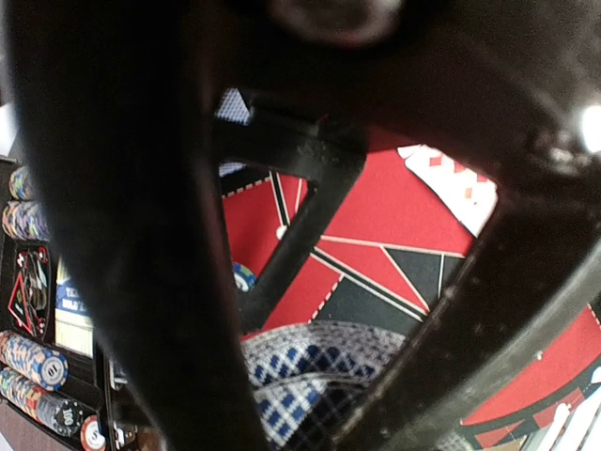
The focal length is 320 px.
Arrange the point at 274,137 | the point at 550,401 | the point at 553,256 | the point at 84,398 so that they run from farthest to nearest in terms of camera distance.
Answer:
1. the point at 84,398
2. the point at 550,401
3. the point at 274,137
4. the point at 553,256

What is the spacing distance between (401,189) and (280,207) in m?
0.085

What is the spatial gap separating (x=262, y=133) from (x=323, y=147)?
2.2 cm

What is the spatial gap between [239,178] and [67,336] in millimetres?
211

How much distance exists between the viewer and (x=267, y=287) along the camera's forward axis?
0.116 m

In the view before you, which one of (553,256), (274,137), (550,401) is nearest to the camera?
(553,256)

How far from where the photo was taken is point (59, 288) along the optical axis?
0.734 feet

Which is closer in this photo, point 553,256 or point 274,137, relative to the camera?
point 553,256

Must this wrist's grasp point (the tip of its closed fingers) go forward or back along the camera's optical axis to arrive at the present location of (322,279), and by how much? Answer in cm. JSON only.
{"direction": "forward", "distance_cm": 11.4}

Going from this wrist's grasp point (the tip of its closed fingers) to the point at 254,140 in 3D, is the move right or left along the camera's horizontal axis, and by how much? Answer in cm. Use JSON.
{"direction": "left", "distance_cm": 2.0}

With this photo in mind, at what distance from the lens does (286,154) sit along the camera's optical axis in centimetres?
10.7

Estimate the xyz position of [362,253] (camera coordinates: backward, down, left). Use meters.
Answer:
(-0.205, 0.012, -0.035)

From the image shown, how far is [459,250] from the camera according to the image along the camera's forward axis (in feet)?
0.633

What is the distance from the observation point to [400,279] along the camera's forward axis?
19.8cm

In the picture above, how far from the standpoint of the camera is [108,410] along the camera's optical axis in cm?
18.7

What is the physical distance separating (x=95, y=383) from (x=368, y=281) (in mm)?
221

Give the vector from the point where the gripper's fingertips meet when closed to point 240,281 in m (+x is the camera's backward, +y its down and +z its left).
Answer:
(-0.097, -0.023, 0.043)

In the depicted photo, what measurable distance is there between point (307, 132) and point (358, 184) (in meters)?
0.111

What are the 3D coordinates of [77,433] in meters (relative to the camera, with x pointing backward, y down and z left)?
(-0.204, 0.191, 0.222)

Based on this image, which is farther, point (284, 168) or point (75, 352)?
point (75, 352)

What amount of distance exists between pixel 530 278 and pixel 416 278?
0.569 feet

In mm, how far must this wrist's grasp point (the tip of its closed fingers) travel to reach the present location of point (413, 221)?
142

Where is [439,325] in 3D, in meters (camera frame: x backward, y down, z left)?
(-0.038, 0.012, -0.017)

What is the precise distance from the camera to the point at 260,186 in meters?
0.226

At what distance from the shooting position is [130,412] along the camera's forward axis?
20.9 cm

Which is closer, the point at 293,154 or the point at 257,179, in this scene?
the point at 293,154

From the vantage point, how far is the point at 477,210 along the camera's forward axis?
19.1 cm
